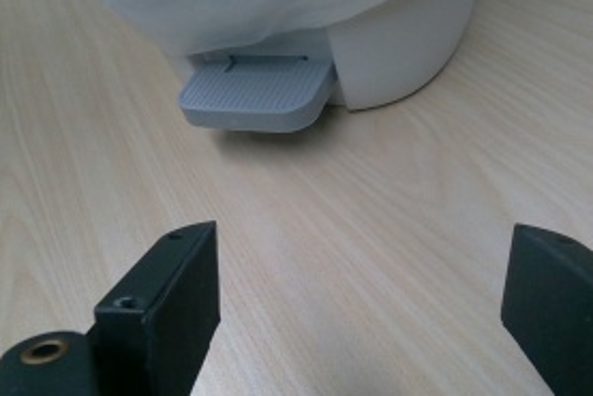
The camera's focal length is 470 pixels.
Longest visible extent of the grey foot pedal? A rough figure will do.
68 mm.
